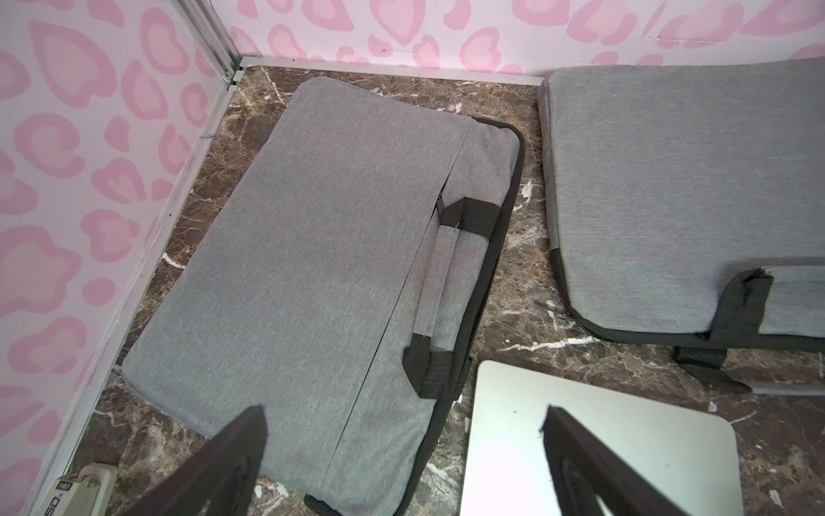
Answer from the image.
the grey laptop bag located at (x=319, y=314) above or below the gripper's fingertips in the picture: above
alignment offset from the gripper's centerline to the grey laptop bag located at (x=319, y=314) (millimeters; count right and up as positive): (-81, -84)
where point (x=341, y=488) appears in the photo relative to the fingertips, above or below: below
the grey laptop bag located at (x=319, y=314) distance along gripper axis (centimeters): 16.4
